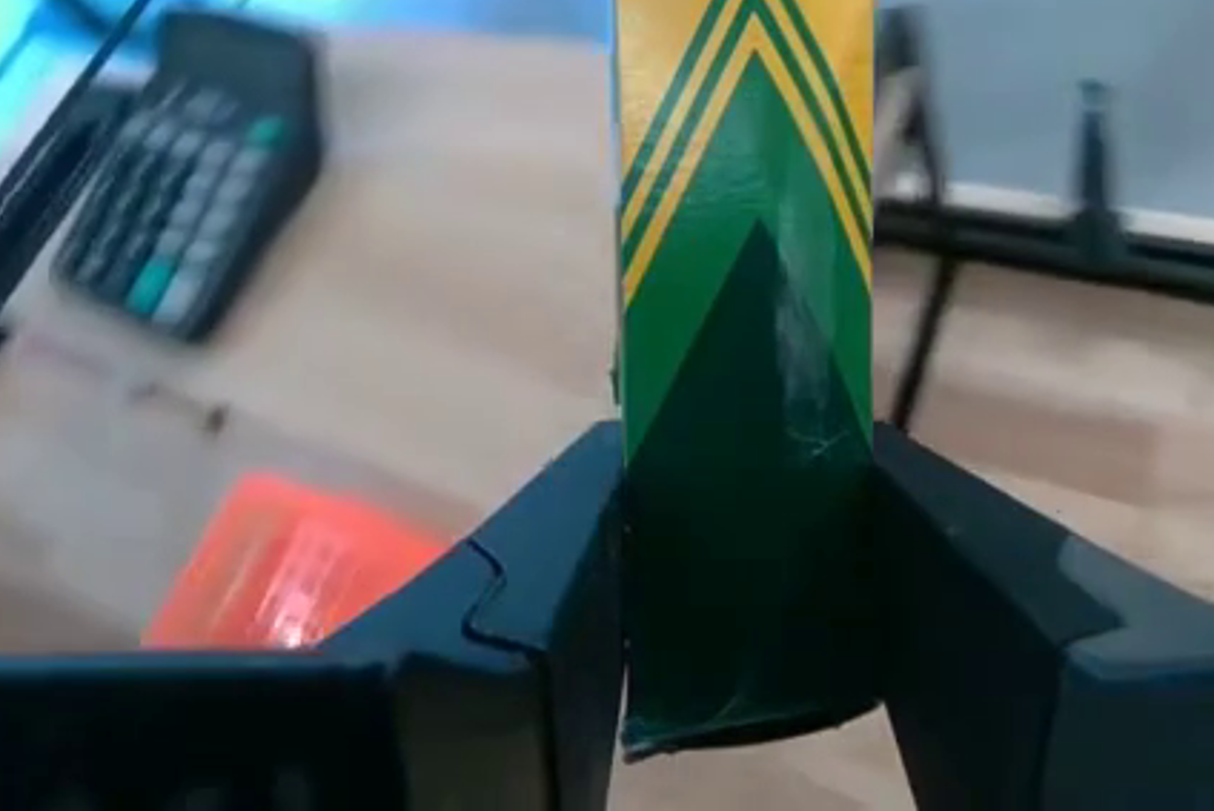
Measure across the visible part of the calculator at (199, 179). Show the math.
True size ≈ 14.5 cm
Edge pixels: (131, 320), (273, 29)
Apparent size = sqrt((273 - 131)^2 + (320 - 29)^2) = 324 px
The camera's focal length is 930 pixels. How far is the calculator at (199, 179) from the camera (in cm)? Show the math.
Depth = focal length * true size / apparent size = 930 * 14.5 / 324 = 41.6 cm
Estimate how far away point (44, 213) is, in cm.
75.0
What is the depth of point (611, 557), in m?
0.081
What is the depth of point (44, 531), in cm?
59.6
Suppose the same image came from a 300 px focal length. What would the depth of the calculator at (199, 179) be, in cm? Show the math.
Depth = focal length * true size / apparent size = 300 * 14.5 / 324 = 13.4 cm
